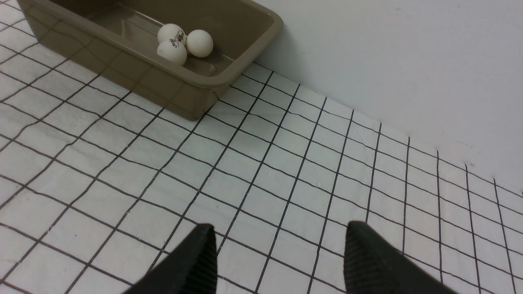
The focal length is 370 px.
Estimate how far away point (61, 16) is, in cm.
39.9
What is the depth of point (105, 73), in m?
0.465
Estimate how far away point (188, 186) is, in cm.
40.0
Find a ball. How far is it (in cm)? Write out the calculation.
Location: (200, 45)
Endpoints: (186, 43), (213, 43)
Size in pixels = 213 - 186 = 27 px
Physical size: about 3.8 cm
Depth = focal length * physical size / size in pixels = 370 * 3.8 / 27 = 52.1 cm
